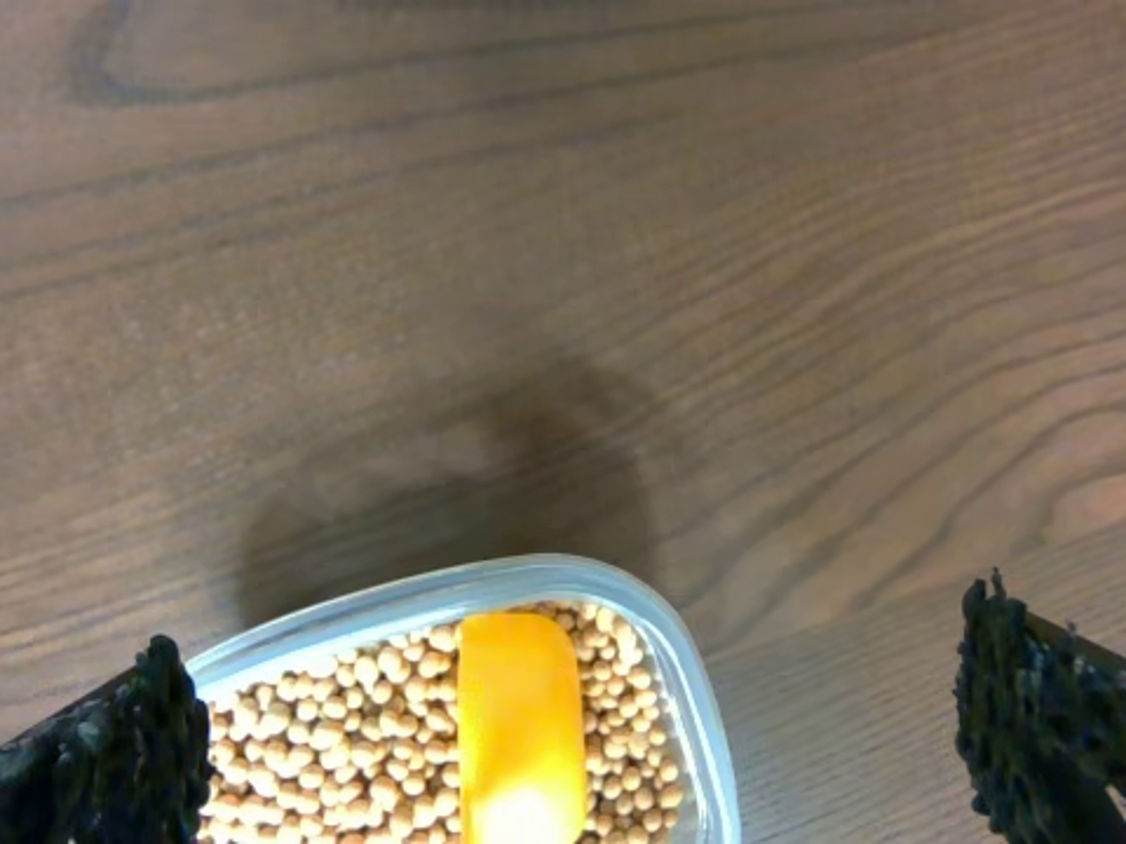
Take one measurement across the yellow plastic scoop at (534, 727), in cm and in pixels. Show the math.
True size: about 3.2 cm
Edge pixels: (458, 730), (582, 726)
Size in pixels = sqrt((582 - 458)^2 + (730 - 726)^2) = 124 px
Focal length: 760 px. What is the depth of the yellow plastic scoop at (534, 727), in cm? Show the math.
Distance from the camera = focal length * true size / size in pixels = 760 * 3.2 / 124 = 19.6 cm
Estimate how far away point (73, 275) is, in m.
0.258
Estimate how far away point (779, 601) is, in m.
0.286
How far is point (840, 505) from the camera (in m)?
0.287
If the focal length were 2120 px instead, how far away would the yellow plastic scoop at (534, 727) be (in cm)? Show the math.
Distance from the camera = focal length * true size / size in pixels = 2120 * 3.2 / 124 = 54.7 cm
